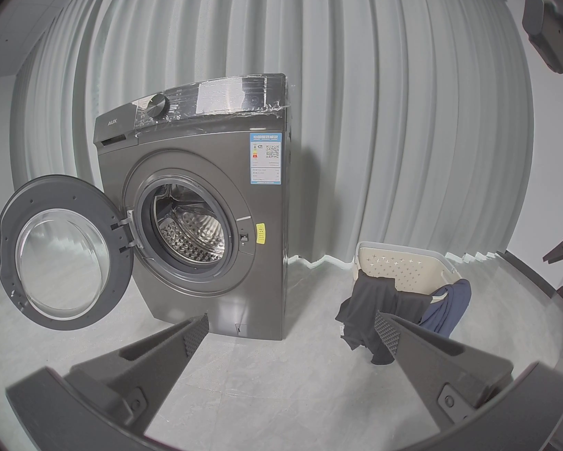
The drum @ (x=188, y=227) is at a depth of 78.1 centimetres.
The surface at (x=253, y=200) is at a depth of 40.9 centimetres.
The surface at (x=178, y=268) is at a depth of 53.8 centimetres.
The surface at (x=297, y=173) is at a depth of 95.2 centimetres.
